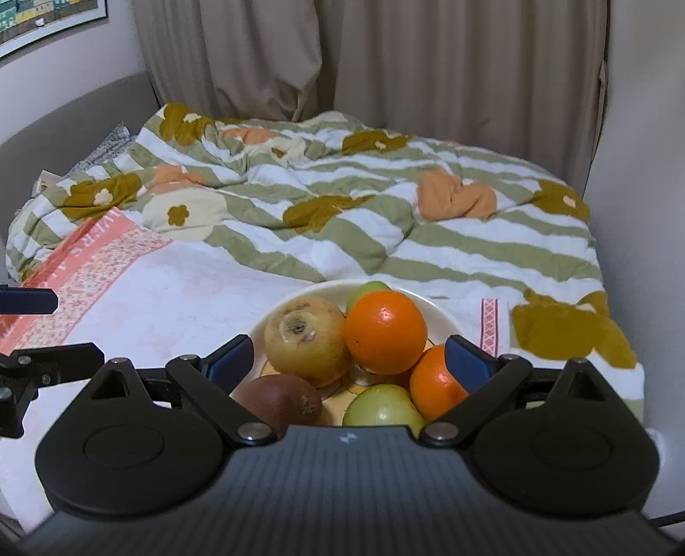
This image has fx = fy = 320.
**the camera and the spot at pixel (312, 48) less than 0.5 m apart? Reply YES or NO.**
NO

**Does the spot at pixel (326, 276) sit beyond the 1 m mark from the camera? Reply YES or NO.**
NO

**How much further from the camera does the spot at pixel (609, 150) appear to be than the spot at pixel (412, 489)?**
approx. 0.704 m

